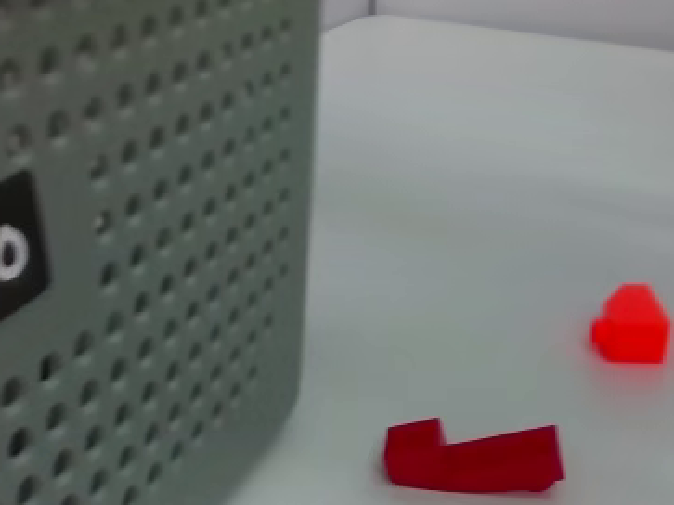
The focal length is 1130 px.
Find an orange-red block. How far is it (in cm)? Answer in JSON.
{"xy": [632, 331], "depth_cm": 37.9}
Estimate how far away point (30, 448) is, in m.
0.202
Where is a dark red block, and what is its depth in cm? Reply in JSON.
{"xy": [520, 461], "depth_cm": 30.9}
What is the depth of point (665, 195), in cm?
52.8
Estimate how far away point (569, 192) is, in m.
0.530
